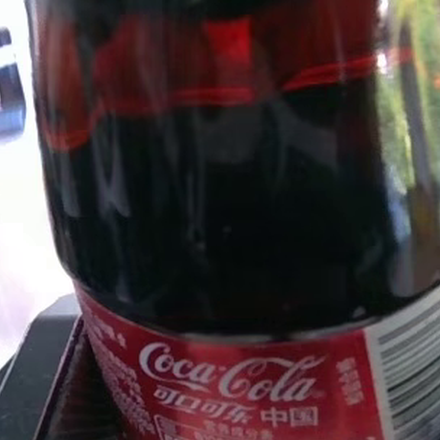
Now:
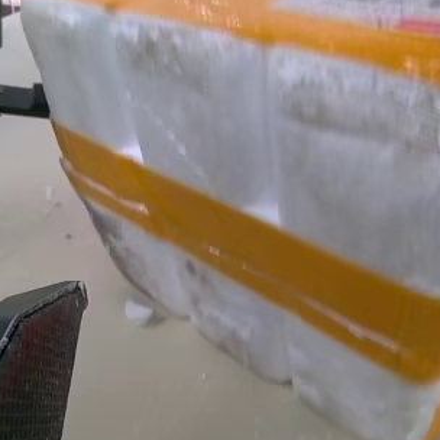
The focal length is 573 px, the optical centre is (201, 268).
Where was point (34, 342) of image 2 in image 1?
on the gripper
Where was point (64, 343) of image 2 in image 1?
on the gripper
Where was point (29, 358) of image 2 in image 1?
on the gripper
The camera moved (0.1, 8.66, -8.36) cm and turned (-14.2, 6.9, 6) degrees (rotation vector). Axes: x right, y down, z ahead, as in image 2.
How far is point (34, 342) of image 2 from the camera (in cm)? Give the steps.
Same point in image 1: it moves with the camera, so can't triangulate
Depth by eye ≈ 8.0 cm
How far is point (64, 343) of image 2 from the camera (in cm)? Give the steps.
Same point in image 1: it moves with the camera, so can't triangulate
Depth by eye ≈ 9.3 cm
